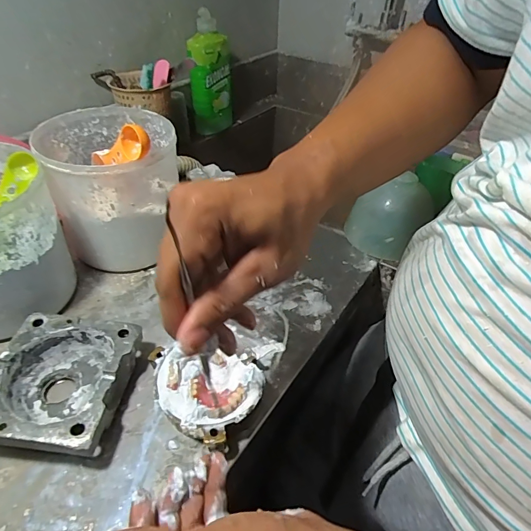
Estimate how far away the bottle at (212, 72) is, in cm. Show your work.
Edge pixels: (203, 7), (216, 133)
True size: about 25.4 cm
Size in the image = sqrt((216 - 203)^2 + (133 - 7)^2) = 127 px
Focal length: about 390 px
Distance from the camera = focal length * true size / size in the image = 390 * 25.4 / 127 = 78.0 cm
